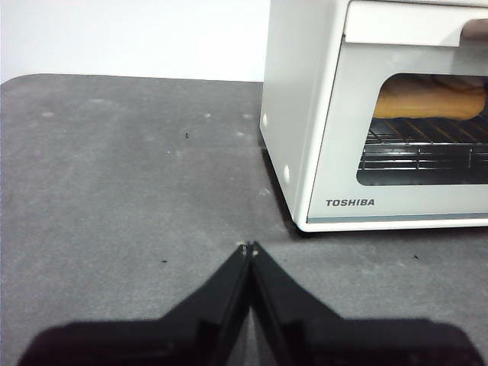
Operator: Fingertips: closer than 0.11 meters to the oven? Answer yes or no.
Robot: No.
